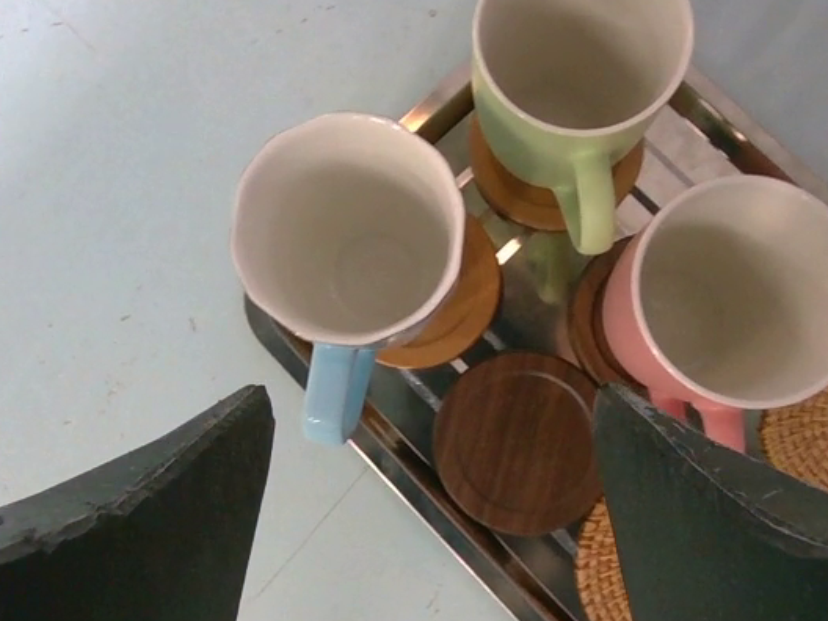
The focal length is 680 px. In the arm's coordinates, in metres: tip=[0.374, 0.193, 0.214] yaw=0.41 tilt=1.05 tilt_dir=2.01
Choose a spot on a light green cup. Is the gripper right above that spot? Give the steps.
Light green cup: pixel (582, 13)
Where the gripper would land: (454, 417)
Error right in the picture: about 0.056 m
Error up in the picture: about 0.163 m
Picture right, in the arm's axes = (cos(yaw), sin(yaw)) = (cos(0.41), sin(0.41)) = (0.917, 0.399)
Picture up, in the arm's axes = (-sin(yaw), cos(yaw)) = (-0.399, 0.917)
Move = error right * picture right + error up * picture up = 0.056 * (0.917, 0.399) + 0.163 * (-0.399, 0.917) = (-0.014, 0.172) m
Target = tip + move = (0.374, 0.193) + (-0.014, 0.172) = (0.360, 0.365) m
Length of the move = sqrt((-0.014)^2 + 0.172^2) = 0.173 m
Lined up (within 0.02 m)? 0.173 >= 0.02, so no
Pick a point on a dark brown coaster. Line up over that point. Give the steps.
Dark brown coaster: pixel (513, 428)
Where the gripper would land: (454, 417)
Error right in the picture: about 0.028 m
Error up in the picture: about -0.006 m
Picture right, in the arm's axes = (cos(yaw), sin(yaw)) = (cos(0.41), sin(0.41)) = (0.917, 0.399)
Picture up, in the arm's axes = (-sin(yaw), cos(yaw)) = (-0.399, 0.917)
Move = error right * picture right + error up * picture up = 0.028 * (0.917, 0.399) + (-0.006) * (-0.399, 0.917) = (0.028, 0.006) m
Target = tip + move = (0.374, 0.193) + (0.028, 0.006) = (0.402, 0.199) m
Length of the move = sqrt(0.028^2 + 0.006^2) = 0.029 m
Lined up before moving (within 0.02 m)? 0.029 >= 0.02, so no
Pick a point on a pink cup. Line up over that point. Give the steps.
Pink cup: pixel (739, 286)
Where the gripper would land: (454, 417)
Error right in the picture: about 0.124 m
Error up in the picture: about 0.054 m
Picture right, in the arm's axes = (cos(yaw), sin(yaw)) = (cos(0.41), sin(0.41)) = (0.917, 0.399)
Picture up, in the arm's axes = (-sin(yaw), cos(yaw)) = (-0.399, 0.917)
Move = error right * picture right + error up * picture up = 0.124 * (0.917, 0.399) + 0.054 * (-0.399, 0.917) = (0.092, 0.099) m
Target = tip + move = (0.374, 0.193) + (0.092, 0.099) = (0.466, 0.292) m
Length of the move = sqrt(0.092^2 + 0.099^2) = 0.135 m
Lined up before moving (within 0.02 m)? 0.135 >= 0.02, so no
